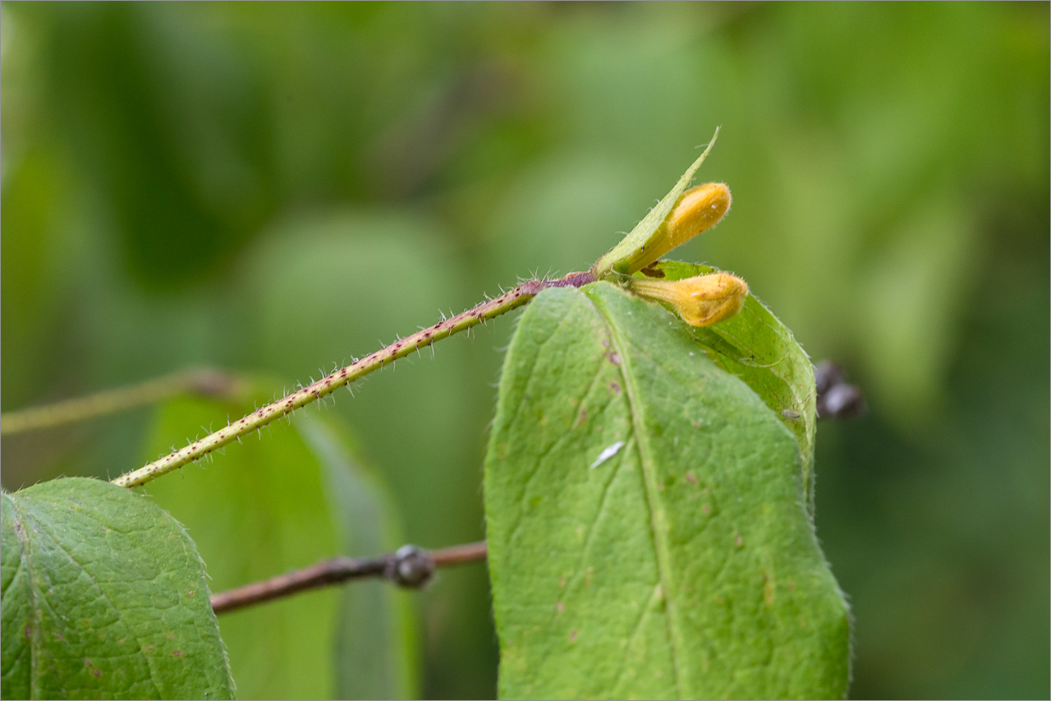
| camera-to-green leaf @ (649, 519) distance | 11.9cm |
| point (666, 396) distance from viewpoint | 12.4cm |
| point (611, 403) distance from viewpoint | 12.3cm |
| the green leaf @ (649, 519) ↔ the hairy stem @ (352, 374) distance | 2.8cm |
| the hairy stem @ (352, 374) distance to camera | 12.6cm |
